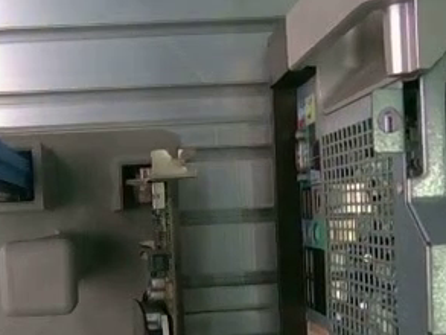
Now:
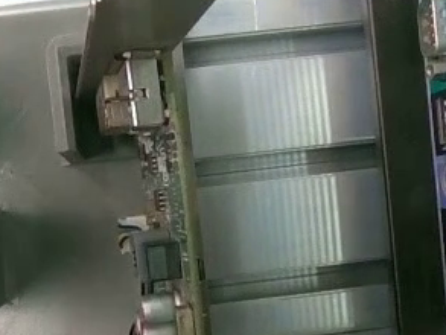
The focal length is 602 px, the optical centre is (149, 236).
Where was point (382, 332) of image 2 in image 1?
[273, 309]
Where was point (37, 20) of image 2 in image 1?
[101, 133]
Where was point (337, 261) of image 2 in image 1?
[252, 269]
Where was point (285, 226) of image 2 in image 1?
[226, 249]
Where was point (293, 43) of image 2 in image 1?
[235, 152]
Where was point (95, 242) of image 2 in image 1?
[124, 252]
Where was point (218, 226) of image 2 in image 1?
[190, 247]
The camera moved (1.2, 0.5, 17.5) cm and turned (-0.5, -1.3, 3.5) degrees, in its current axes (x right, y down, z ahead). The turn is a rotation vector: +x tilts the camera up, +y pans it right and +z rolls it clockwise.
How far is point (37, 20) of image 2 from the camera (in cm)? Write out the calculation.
In image 1: (101, 133)
Lens distortion: small
Corrected for the turn = (101, 133) rotated by (0.5, 1.3, -3.5) degrees = (108, 130)
Parallax in y = 130 − 20 = 110 px
Pixels from centre = 130 − 236 = -106 px
Depth = (focal length × move down − pixels from centre × move ahead) / parallax = (602 × 0.5 − (-106) × 17.5) / 110 = (301 − (-1855)) / 110 = 2156 / 110 = 19.6 cm
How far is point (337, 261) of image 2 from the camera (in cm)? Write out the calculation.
In image 1: (252, 269)
Lens distortion: small
Corrected for the turn = (252, 269) rotated by (0.5, 1.3, -3.5) degrees = (268, 257)
Parallax in x = 268 − 337 = -69 px
Pixels from centre = 268 − 149 = 119 px
Depth = (focal length × move right − pixels from centre × move ahead) / parallax = (602 × 1.2 − 119 × 17.5) / (-69) = (722.4 − 2082.5) / (-69) = -1360.1 / (-69) = 19.7 cm
